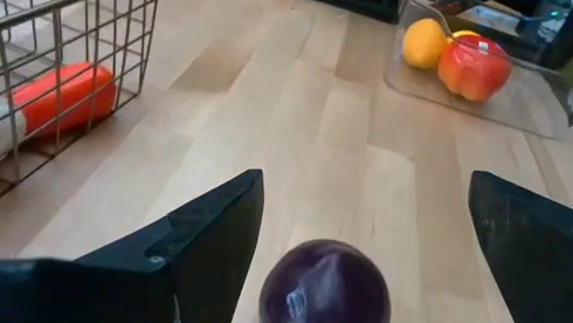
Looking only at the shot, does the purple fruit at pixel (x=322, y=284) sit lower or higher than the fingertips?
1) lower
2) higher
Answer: 1
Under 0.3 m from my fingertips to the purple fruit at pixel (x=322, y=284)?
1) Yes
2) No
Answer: 1
